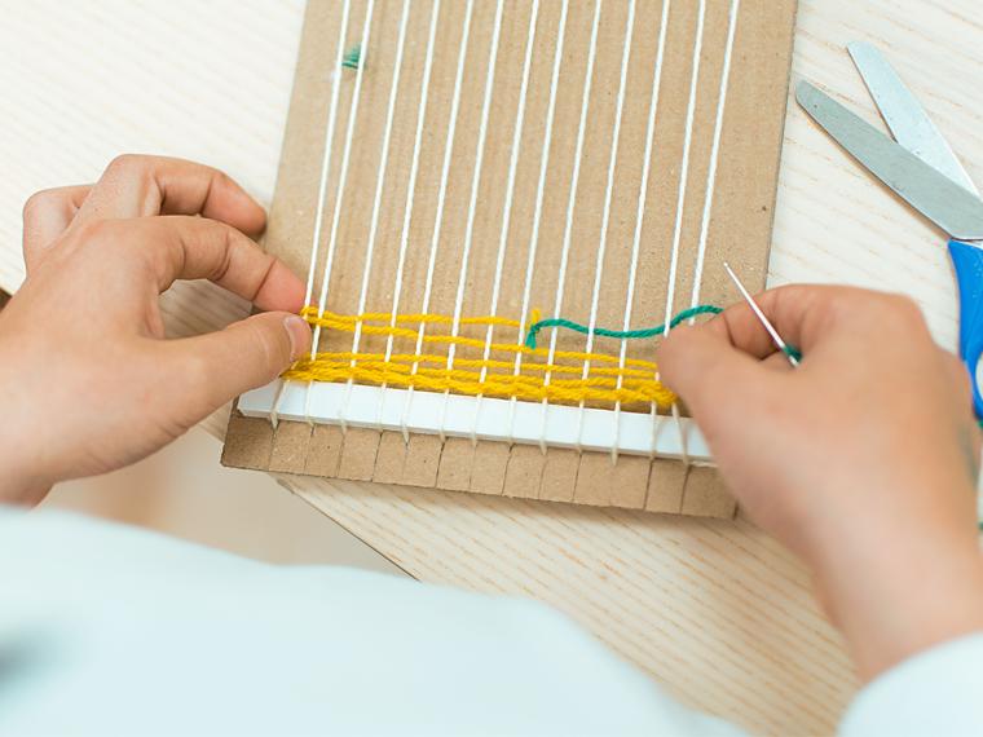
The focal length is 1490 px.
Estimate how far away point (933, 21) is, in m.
0.536
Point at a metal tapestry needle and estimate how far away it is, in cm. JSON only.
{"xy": [763, 318], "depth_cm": 47.3}
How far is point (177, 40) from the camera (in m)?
0.576
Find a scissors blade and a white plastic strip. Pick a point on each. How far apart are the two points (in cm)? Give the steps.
Scissors blade: pixel (907, 114), depth: about 52.6 cm
White plastic strip: pixel (464, 416), depth: about 51.2 cm
Offset in the image plane: about 18.8 cm
Depth offset = 52.6 - 51.2 = 1.4 cm
Distance = sqrt(offset in the image plane^2 + depth offset^2) = sqrt(18.8^2 + 1.4^2) = 18.9 cm
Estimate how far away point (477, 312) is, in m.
0.526
